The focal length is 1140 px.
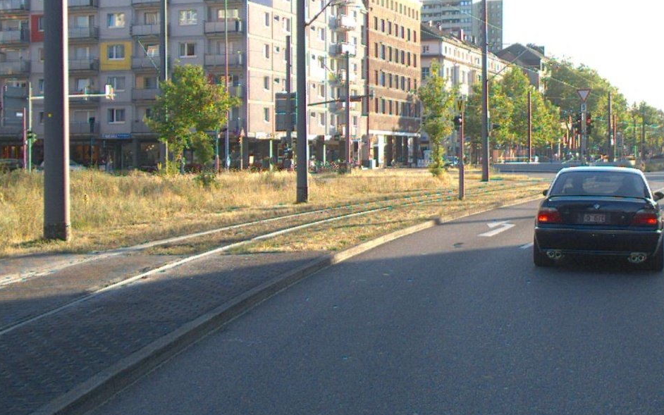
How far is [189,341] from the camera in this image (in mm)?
9176

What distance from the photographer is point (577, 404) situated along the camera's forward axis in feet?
23.6

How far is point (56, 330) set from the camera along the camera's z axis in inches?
403

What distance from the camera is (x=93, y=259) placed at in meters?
17.4

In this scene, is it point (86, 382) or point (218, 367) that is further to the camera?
point (218, 367)

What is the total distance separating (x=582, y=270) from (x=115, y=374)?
31.6ft

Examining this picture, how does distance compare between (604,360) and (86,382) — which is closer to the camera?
(86,382)

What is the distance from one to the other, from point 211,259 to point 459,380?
9.50 metres

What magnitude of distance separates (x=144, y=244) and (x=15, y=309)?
8.43 meters

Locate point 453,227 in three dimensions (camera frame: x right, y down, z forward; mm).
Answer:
(2649, 414, 24665)

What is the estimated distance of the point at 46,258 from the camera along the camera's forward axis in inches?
682

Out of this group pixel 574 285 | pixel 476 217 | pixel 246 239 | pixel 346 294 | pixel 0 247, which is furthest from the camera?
pixel 476 217

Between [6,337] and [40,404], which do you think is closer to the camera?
[40,404]

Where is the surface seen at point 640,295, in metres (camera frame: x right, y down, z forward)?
(3.58, 0.98, 13.06)

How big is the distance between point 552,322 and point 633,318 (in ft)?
2.85

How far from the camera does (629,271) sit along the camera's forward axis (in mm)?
15872

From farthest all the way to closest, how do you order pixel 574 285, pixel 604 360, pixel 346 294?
pixel 574 285
pixel 346 294
pixel 604 360

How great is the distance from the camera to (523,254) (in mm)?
18433

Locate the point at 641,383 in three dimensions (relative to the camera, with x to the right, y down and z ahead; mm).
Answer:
(2170, 1179, 7898)

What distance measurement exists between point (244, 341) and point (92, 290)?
4.15 meters

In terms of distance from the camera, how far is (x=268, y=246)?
18.5 metres

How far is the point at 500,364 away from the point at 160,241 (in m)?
13.2

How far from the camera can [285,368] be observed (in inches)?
335
